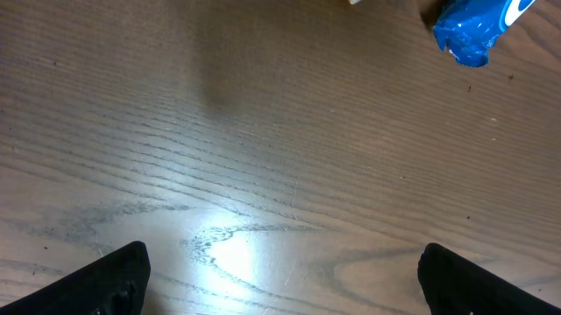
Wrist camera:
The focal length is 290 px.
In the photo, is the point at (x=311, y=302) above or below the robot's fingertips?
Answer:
below
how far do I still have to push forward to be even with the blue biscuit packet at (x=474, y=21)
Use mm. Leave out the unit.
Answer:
133
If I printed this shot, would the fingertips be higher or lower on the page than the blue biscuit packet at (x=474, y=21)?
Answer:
lower
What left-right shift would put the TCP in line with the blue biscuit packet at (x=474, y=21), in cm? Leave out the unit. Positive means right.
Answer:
12.6
